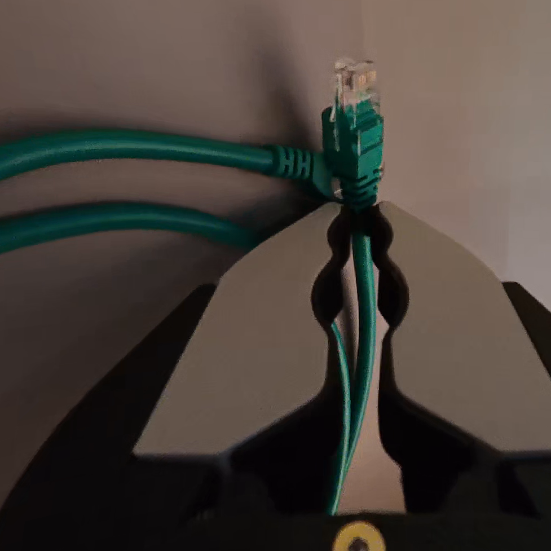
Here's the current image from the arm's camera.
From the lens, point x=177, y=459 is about 70 millimeters away.
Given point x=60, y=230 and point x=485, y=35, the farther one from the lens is point x=485, y=35.
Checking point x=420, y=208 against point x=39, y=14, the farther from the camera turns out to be point x=420, y=208.
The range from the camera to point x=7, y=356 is 109 millimeters.
